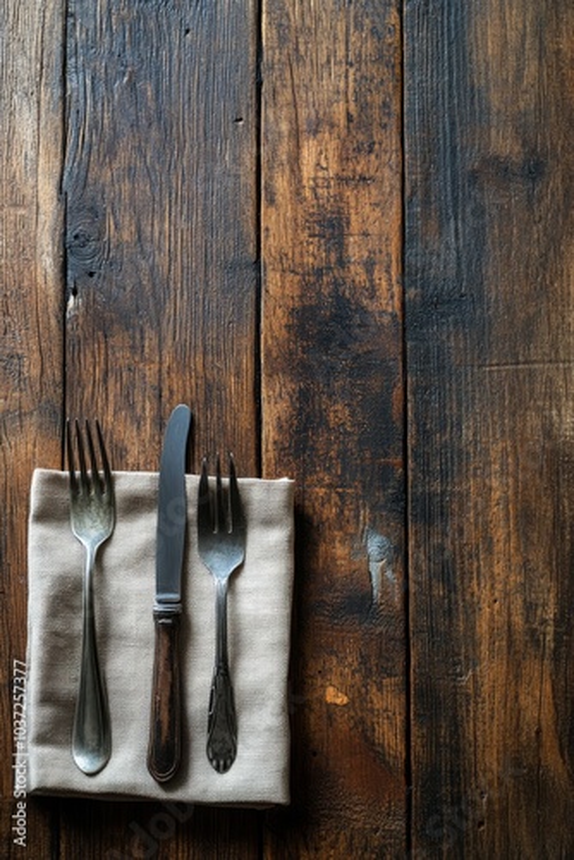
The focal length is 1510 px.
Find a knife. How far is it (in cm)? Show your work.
Location: (169, 601)
Edges: (162, 780), (176, 408)
Apparent size = √((176 − 162)² + (780 − 408)²) = 372 px
True size ≈ 12.7 cm
Distance = focal length × true size ÷ apparent size = 1510 × 12.7 ÷ 372 = 51.6 cm
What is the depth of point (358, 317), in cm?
53.6
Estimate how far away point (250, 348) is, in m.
0.538
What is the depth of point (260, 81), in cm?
54.4
